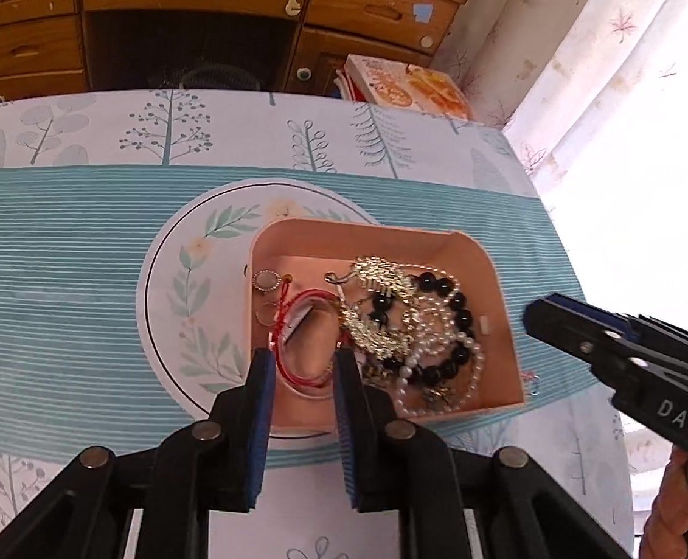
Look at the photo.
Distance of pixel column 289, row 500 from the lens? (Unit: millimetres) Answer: 189
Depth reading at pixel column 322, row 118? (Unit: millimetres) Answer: 345
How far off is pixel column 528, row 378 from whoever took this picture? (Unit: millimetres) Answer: 282
